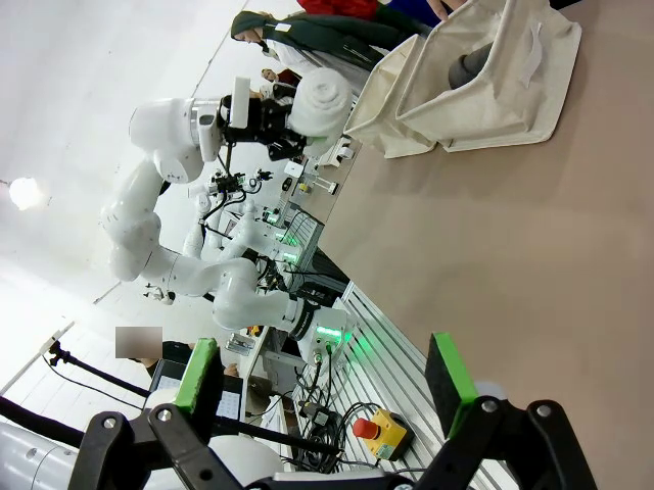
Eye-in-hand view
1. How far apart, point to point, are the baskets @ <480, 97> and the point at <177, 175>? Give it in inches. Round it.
21 inches
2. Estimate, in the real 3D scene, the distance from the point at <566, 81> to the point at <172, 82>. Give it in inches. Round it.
179 inches
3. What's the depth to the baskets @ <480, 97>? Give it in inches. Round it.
15 inches
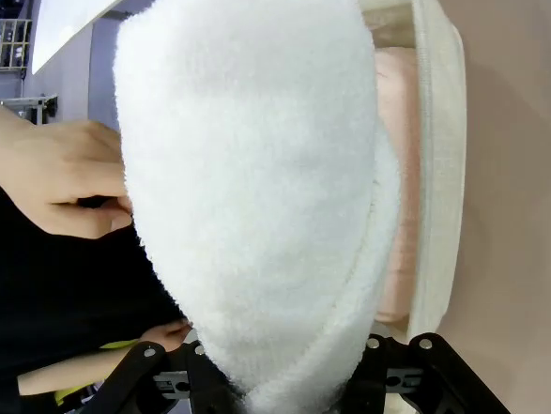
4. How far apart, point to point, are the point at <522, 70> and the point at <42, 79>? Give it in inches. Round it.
172 inches
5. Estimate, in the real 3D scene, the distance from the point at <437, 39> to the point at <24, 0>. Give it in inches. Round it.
201 inches
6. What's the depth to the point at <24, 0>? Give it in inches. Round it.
117 inches
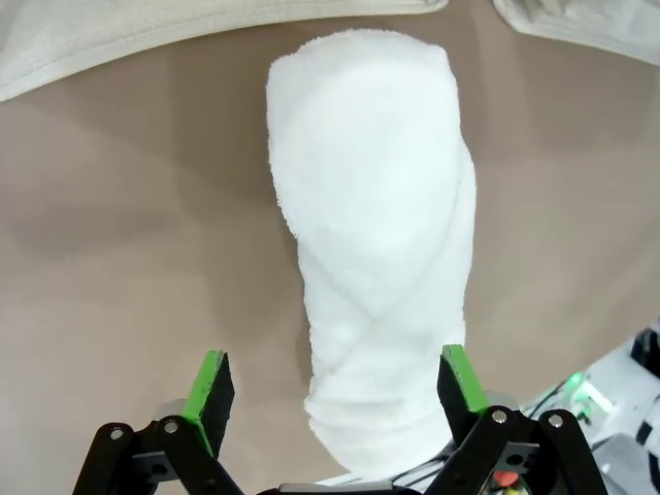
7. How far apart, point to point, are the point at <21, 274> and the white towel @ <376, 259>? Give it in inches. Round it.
8 inches
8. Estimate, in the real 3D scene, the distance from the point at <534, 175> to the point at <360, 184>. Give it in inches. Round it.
7 inches
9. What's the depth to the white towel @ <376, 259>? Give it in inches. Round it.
5 inches
